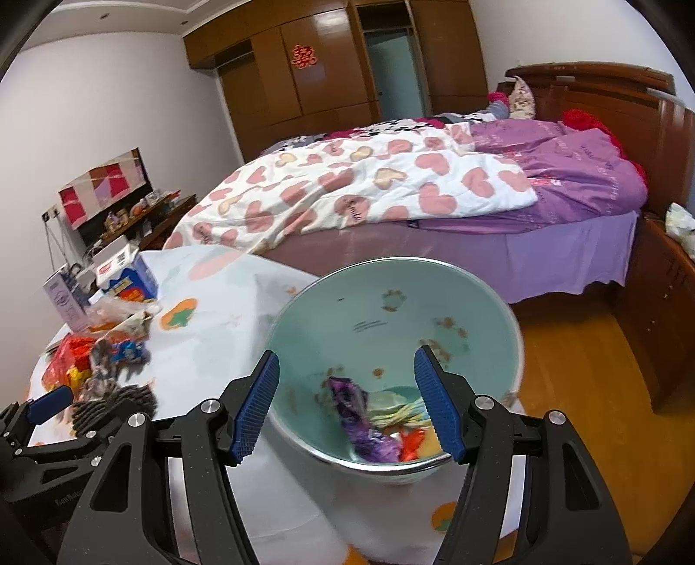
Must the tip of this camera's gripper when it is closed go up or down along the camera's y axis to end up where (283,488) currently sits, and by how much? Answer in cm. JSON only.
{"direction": "down", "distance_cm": 10.9}

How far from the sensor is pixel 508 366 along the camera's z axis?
16.9 centimetres

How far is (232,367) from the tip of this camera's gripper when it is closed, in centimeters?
11.8

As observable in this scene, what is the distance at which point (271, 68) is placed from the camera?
7.905 feet

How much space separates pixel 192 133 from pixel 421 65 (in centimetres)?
288.8

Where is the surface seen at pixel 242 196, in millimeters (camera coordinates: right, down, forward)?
(-366, -319, 882)

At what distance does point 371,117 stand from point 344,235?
2.685m

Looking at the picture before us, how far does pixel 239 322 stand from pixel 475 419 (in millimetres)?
224

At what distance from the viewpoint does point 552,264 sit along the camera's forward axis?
2.205 ft

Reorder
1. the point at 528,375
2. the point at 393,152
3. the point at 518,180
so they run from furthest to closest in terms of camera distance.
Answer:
the point at 393,152 → the point at 528,375 → the point at 518,180

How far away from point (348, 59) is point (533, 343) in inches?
127.37

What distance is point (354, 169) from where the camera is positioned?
0.800m

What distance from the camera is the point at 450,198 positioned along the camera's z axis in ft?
2.214

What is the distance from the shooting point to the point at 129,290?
0.305 metres

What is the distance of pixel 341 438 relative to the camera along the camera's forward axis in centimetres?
30.0

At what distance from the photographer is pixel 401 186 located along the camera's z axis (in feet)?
2.424

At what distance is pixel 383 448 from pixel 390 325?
15.9 centimetres

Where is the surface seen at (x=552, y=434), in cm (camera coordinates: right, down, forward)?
(6.3, 4.5, 5.3)

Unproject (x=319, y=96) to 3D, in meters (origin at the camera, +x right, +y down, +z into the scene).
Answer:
(-0.286, -2.262, 2.630)

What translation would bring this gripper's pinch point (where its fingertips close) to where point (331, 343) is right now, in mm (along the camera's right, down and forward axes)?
(-17, 36, 198)

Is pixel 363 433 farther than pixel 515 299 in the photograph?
No

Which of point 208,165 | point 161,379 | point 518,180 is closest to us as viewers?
point 161,379

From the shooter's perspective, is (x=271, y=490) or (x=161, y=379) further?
(x=161, y=379)

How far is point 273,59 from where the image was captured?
7.647 feet

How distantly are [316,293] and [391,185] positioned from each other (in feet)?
1.873

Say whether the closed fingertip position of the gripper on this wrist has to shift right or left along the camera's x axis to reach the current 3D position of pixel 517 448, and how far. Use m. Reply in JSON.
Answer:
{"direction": "right", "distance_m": 0.052}
